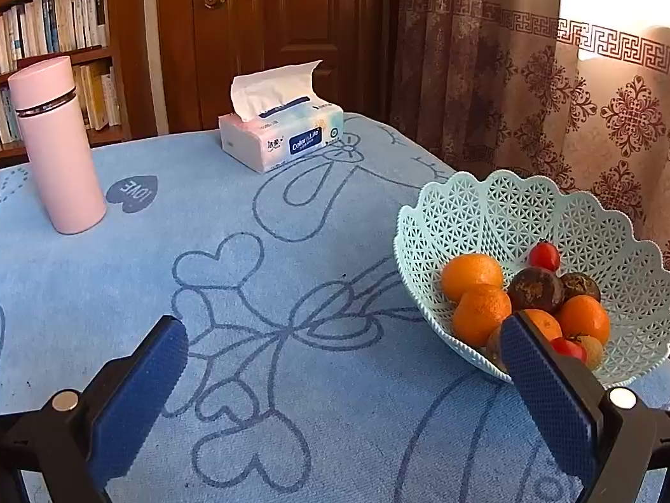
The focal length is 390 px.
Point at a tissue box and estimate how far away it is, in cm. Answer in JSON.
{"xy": [292, 131], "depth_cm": 42.8}
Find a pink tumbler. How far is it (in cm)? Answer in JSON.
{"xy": [45, 102], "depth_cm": 24.9}
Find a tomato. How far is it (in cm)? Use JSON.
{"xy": [543, 255], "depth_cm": 28.1}
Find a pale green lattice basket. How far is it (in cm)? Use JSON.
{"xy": [504, 214], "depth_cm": 32.0}
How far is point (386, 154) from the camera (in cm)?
46.2
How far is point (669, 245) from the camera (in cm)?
41.2
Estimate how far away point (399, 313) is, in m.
0.259
